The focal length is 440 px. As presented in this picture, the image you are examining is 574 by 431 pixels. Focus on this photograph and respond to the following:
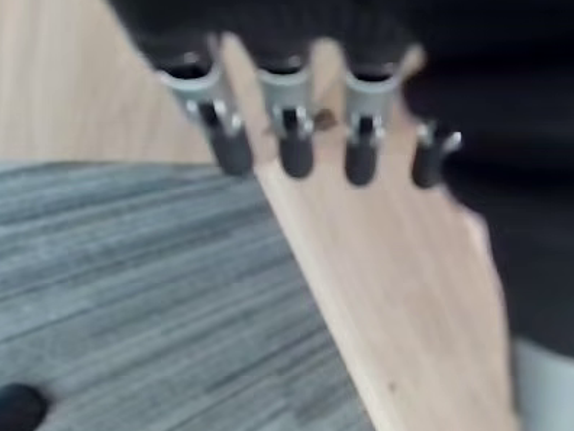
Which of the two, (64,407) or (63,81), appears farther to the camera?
(64,407)

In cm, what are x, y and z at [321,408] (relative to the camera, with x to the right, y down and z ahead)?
(5.1, 29.8, 64.9)

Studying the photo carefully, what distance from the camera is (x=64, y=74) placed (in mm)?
436

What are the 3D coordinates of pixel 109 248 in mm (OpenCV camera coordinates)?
(-227, 46, 615)

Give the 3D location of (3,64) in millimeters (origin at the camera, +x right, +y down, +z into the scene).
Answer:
(-222, -117, 410)

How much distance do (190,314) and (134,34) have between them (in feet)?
1.875

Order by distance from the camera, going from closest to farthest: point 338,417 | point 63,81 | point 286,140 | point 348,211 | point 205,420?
point 286,140
point 63,81
point 205,420
point 338,417
point 348,211

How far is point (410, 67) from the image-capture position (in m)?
0.123

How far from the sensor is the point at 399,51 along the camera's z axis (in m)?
0.074

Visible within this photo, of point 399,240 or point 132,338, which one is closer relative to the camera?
point 132,338

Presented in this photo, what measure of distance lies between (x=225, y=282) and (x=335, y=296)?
16.6 cm

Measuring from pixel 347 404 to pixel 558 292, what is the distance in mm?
693

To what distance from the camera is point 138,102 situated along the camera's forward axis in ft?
1.625

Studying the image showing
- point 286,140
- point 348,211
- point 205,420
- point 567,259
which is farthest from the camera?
point 348,211

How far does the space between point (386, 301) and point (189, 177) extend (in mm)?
360

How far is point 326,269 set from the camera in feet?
2.213

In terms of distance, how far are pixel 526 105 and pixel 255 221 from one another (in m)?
0.679

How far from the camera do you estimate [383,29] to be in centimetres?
6.4

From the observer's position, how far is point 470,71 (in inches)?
1.91

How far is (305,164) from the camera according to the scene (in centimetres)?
17.3

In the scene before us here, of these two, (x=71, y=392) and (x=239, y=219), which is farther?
(x=239, y=219)

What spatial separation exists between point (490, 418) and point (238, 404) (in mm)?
447

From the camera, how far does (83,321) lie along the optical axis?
57.1 centimetres
